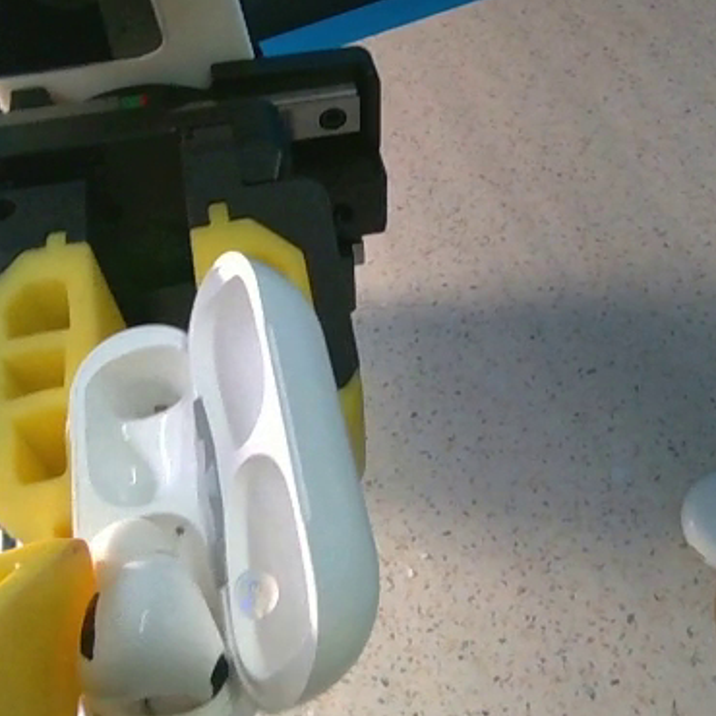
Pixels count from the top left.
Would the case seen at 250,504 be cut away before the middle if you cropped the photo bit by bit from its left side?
Yes.
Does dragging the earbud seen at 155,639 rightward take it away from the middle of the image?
No.
